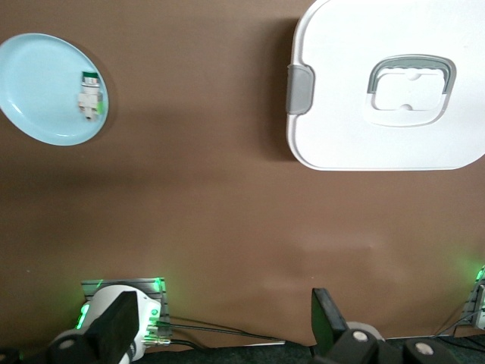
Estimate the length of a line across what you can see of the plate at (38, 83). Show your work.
Real size ≈ 18.5 cm
Edges: (54, 36), (54, 145)
Apparent size = 145 - 36 = 109 px
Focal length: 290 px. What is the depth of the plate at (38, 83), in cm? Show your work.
Depth = focal length · real size / apparent size = 290 · 18.5 / 109 = 49.2 cm
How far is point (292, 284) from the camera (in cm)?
74.7
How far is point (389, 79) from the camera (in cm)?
39.5
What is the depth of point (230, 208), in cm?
64.0
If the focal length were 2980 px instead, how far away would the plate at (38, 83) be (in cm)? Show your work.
Depth = focal length · real size / apparent size = 2980 · 18.5 / 109 = 505.8 cm
